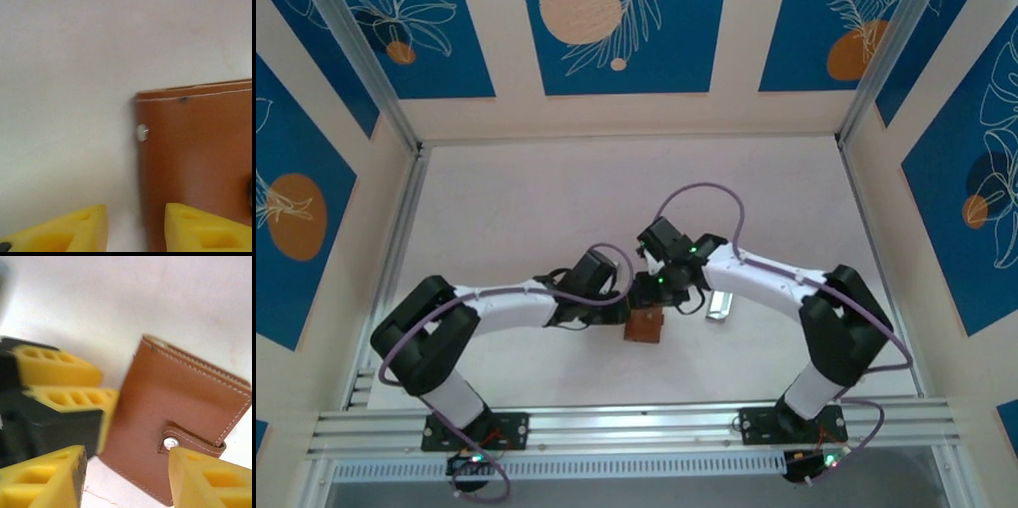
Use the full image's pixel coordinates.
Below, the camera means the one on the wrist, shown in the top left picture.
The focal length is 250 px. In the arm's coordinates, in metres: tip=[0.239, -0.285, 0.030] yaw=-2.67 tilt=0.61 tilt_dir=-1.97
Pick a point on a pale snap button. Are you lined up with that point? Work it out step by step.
Pale snap button: at (142, 132)
Spot straight below the gripper: (123, 205)
Offset right in the picture ≈ 0.003 m
Offset up in the picture ≈ 0.032 m
Picture right, in the arm's axes = (cos(yaw), sin(yaw)) = (cos(-2.67), sin(-2.67)) = (-0.891, -0.454)
Picture up, in the arm's axes = (-sin(yaw), cos(yaw)) = (0.454, -0.891)
Move = offset right × picture right + offset up × picture up = 0.003 × (-0.891, -0.454) + 0.032 × (0.454, -0.891) = (0.012, -0.030) m
New position = tip + move = (0.239, -0.285) + (0.012, -0.030) = (0.251, -0.315) m
Length of the move = √(0.012² + (-0.030)²) = 0.032 m
Lined up (within 0.02 m)? 0.032 ≥ 0.02, so no
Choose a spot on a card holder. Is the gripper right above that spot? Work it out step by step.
Card holder: at (213, 155)
Spot straight below the gripper: (123, 205)
Offset right in the picture ≈ 0.031 m
Offset up in the picture ≈ 0.021 m
Picture right, in the arm's axes = (cos(yaw), sin(yaw)) = (cos(-2.67), sin(-2.67)) = (-0.891, -0.454)
Picture up, in the arm's axes = (-sin(yaw), cos(yaw)) = (0.454, -0.891)
Move = offset right × picture right + offset up × picture up = 0.031 × (-0.891, -0.454) + 0.021 × (0.454, -0.891) = (-0.018, -0.033) m
New position = tip + move = (0.239, -0.285) + (-0.018, -0.033) = (0.221, -0.318) m
Length of the move = √((-0.018)² + (-0.033)²) = 0.038 m
Lined up (within 0.02 m)? 0.038 ≥ 0.02, so no
